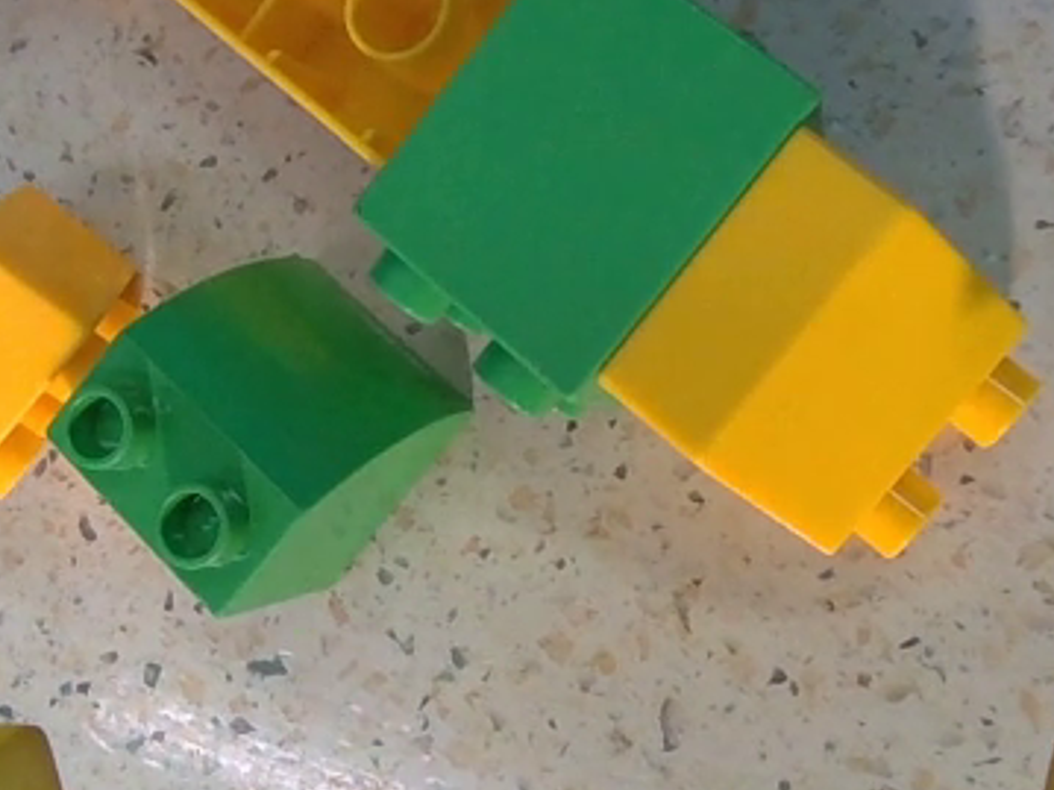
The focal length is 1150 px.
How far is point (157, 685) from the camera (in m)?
0.159
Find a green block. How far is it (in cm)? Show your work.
Position in the image: (256, 421)
Endpoints: (134, 327), (376, 527)
Span in the image = sqrt((376 - 134)^2 + (527 - 327)^2) = 314 px
Real span: about 3.8 cm
Distance from the camera = focal length * real span / span in the image = 1150 * 3.8 / 314 = 13.9 cm
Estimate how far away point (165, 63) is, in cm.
16.5
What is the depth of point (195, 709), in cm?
15.8
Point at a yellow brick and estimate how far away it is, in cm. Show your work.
Position in the image: (826, 333)
Endpoints: (733, 486), (938, 236)
Span in the image = sqrt((938 - 733)^2 + (486 - 236)^2) = 323 px
Real span: about 3.0 cm
Distance from the camera = focal length * real span / span in the image = 1150 * 3.0 / 323 = 10.7 cm
